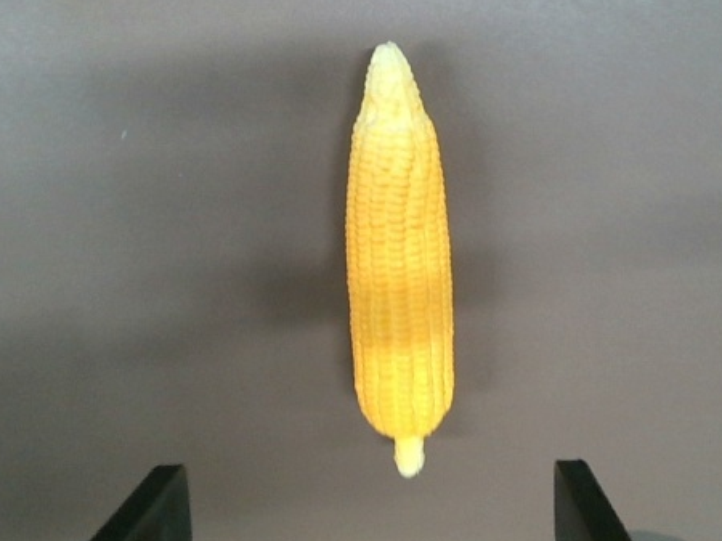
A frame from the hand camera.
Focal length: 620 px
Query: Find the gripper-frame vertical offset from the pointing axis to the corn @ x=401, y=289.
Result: up by 2.6 cm
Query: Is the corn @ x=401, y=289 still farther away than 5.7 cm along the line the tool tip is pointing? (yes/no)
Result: yes
